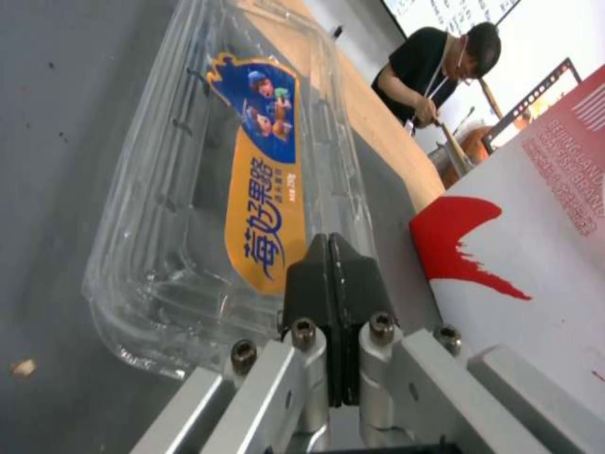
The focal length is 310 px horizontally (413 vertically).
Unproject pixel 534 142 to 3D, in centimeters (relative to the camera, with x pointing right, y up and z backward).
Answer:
(24.0, 6.9, -31.4)

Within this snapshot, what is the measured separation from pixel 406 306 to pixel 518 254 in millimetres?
114

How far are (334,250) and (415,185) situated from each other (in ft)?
1.537

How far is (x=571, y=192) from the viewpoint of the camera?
0.888ft

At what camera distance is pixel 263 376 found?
0.260ft

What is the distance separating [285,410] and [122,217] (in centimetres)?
10.2

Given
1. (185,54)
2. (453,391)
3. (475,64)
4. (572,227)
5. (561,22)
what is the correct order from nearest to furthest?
(453,391)
(185,54)
(572,227)
(475,64)
(561,22)

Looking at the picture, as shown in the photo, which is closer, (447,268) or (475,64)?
(447,268)

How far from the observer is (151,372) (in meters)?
0.113

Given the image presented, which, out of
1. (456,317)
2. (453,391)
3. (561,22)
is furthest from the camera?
(561,22)

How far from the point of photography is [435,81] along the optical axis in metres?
1.867

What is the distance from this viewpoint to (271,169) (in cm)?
17.2

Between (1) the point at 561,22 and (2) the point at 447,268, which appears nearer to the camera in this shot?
(2) the point at 447,268

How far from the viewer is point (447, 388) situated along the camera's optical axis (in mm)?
71

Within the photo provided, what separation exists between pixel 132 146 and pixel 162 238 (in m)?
0.038

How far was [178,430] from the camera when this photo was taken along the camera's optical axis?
69mm

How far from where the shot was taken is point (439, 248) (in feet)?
1.172

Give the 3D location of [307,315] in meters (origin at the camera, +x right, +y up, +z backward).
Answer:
(0.002, -0.022, -0.104)

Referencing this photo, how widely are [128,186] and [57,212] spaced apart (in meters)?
0.035

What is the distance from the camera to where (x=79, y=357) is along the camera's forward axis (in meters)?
0.098

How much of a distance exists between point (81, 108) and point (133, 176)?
31 mm

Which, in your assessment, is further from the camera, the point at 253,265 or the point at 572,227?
the point at 572,227

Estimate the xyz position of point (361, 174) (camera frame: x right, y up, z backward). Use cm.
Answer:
(7.0, 4.9, -36.3)
